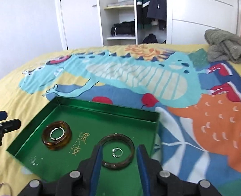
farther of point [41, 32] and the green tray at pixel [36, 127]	Point [41, 32].
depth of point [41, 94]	0.458 m.
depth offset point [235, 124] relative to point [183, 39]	-0.941 m.
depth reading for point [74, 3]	1.801 m.
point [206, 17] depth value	0.944 m.
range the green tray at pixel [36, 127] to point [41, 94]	0.186 m.
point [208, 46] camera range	0.718 m.
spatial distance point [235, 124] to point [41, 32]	2.522 m.
